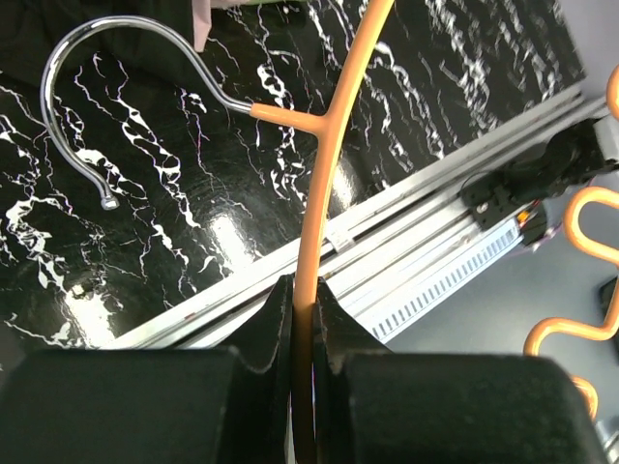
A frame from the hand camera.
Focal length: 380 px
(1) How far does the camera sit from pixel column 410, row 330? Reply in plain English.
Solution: Its depth is about 49.5 cm.
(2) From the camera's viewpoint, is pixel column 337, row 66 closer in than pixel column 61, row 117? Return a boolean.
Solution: false
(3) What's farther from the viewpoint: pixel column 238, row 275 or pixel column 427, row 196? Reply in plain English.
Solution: That's pixel column 427, row 196.
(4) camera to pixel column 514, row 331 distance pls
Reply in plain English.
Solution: Pixel column 514, row 331 sits about 56.0 cm away.
